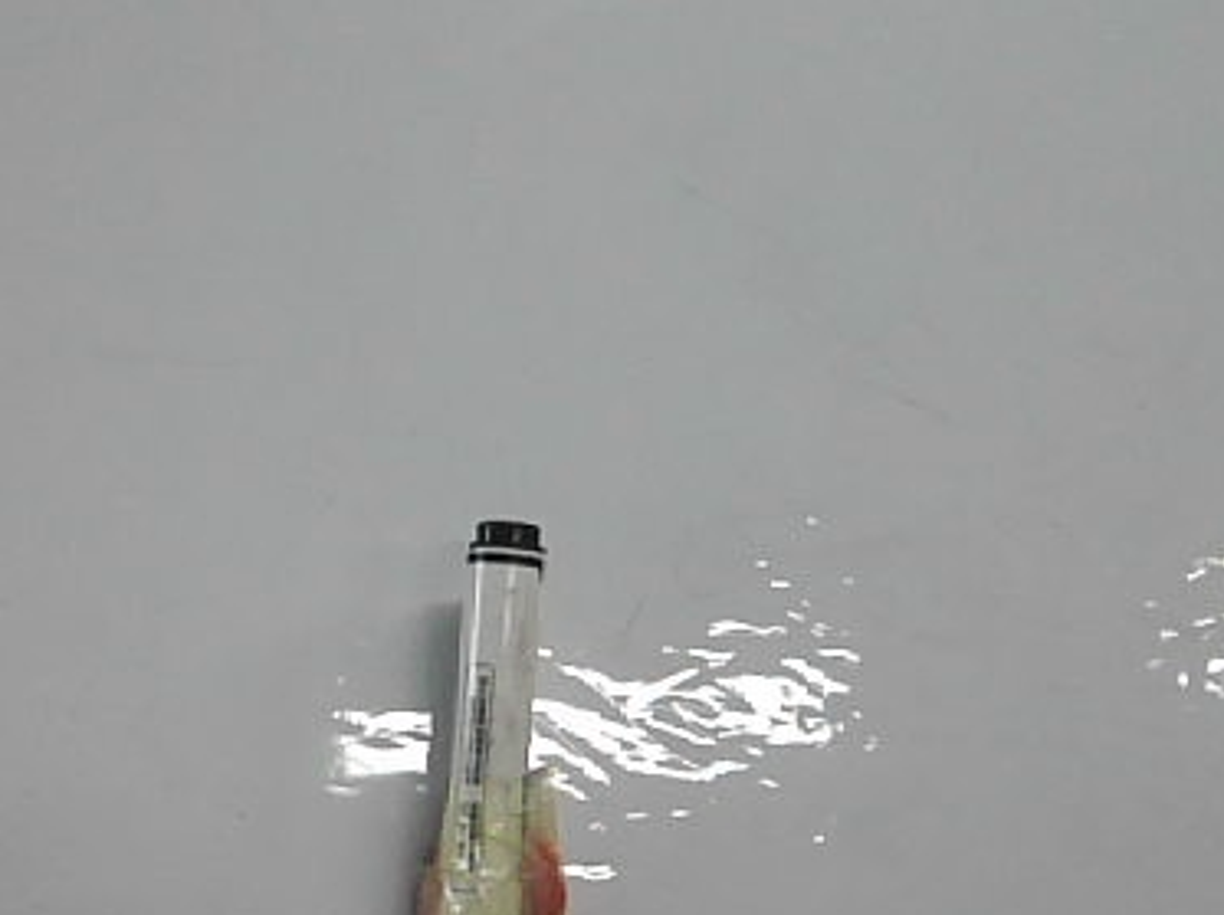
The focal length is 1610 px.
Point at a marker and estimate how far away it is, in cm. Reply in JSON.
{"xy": [493, 680], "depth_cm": 31.3}
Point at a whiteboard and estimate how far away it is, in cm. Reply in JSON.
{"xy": [4, 329], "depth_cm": 33.3}
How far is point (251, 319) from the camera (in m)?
0.340
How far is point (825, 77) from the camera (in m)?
0.361
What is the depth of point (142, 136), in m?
0.341
